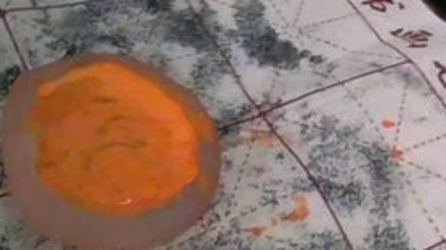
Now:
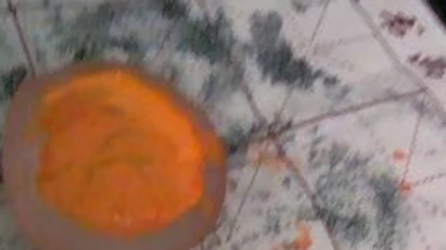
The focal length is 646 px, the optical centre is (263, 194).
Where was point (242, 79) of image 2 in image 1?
[230, 63]
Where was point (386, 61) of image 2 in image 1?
[369, 36]
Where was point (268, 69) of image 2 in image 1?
[255, 52]
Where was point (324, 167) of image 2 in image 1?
[316, 140]
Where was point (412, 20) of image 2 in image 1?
out of view
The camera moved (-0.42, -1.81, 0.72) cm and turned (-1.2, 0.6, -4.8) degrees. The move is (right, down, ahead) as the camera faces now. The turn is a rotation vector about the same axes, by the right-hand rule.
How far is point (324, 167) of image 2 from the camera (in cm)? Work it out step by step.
Same point in image 1: (316, 140)
Lens distortion: small
Without the rotation = (316, 140) rotated by (1.2, -0.6, 4.8) degrees = (314, 131)
Shift in y = 131 - 167 = -36 px
Pixels from centre = 131 - 194 = -63 px
Depth = (focal length × move down - pixels from centre × move ahead) / shift = (646 × (-1.81) - (-63) × 0.72) / (-36) = (-1169.26 - (-45.36)) / (-36) = -1123.9 / (-36) = 31.2 cm
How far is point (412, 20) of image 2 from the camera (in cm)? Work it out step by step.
Same point in image 1: out of view, so can't triangulate
Estimated depth ≈ 39.8 cm
